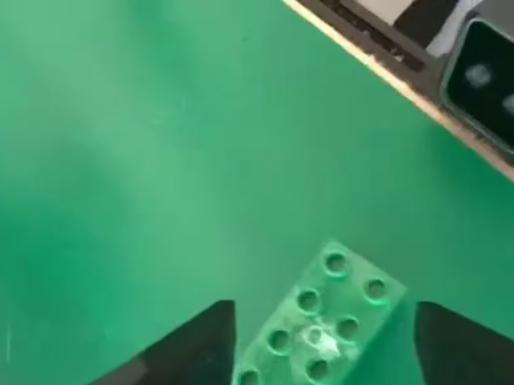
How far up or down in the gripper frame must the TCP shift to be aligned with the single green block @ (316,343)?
down 0.8in
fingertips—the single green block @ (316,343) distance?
approx. 1.2in
